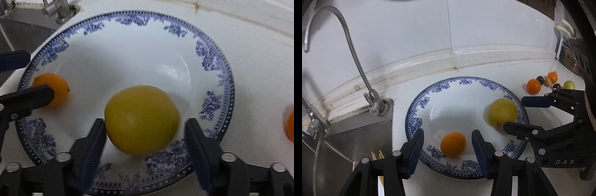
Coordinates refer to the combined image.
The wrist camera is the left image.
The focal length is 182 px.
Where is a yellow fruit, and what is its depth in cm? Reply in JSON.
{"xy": [141, 119], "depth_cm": 9.0}
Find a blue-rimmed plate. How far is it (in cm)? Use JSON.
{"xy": [213, 58], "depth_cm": 17.8}
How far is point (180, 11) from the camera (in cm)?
26.5
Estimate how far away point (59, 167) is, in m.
0.066
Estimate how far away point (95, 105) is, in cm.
16.0
